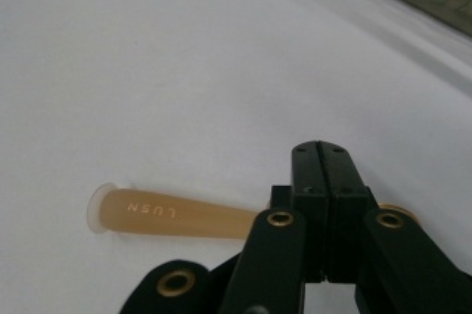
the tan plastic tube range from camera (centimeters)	12.9
